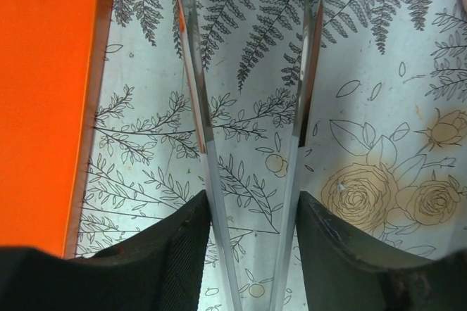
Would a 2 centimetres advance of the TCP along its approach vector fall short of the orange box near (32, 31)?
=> yes
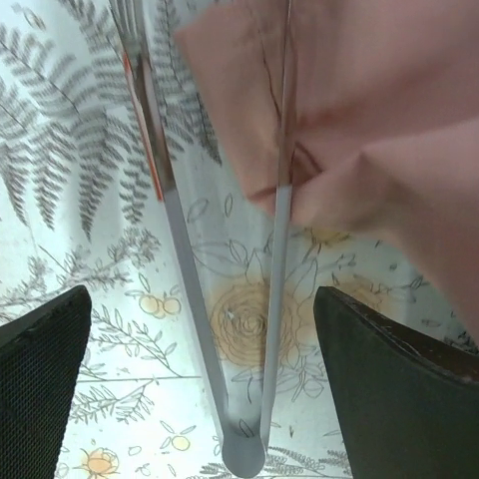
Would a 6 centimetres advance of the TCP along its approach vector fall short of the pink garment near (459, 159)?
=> no
